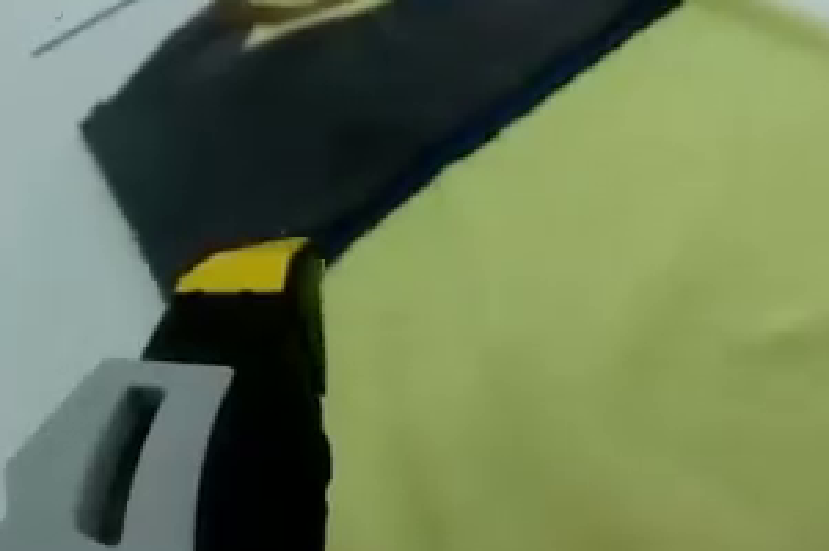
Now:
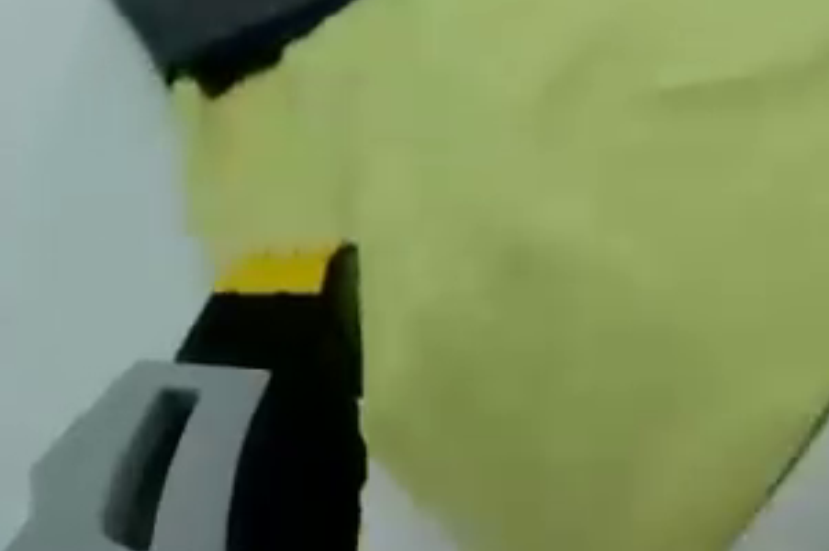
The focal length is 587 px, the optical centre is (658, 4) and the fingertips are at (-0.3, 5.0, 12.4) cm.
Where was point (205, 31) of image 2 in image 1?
[207, 233]
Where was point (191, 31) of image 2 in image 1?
[190, 231]
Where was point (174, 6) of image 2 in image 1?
[168, 192]
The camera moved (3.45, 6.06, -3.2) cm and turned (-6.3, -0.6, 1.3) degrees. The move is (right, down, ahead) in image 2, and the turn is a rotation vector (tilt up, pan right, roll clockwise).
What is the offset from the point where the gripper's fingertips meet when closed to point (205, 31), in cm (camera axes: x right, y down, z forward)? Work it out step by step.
Same point in image 1: (207, 233)
Lens distortion: too large to triangulate
Depth ≈ 19.0 cm
Right of the camera ≈ -18.8 cm
Down from the camera ≈ 1.1 cm
Offset = (right, down, depth) - fingertips = (-18.8, 1.1, 19.0) - (-0.3, 5.0, 12.4) = (-18.5, -3.9, 6.6) cm
Is that point where the fingertips would close? no
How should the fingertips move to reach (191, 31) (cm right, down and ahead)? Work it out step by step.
Same point in image 1: (190, 231)
Lens distortion: too large to triangulate
Depth ≈ 19.0 cm
Right of the camera ≈ -19.8 cm
Down from the camera ≈ 1.2 cm
Offset = (right, down, depth) - fingertips = (-19.8, 1.2, 19.0) - (-0.3, 5.0, 12.4) = (-19.5, -3.8, 6.6) cm
Is that point where the fingertips would close? no
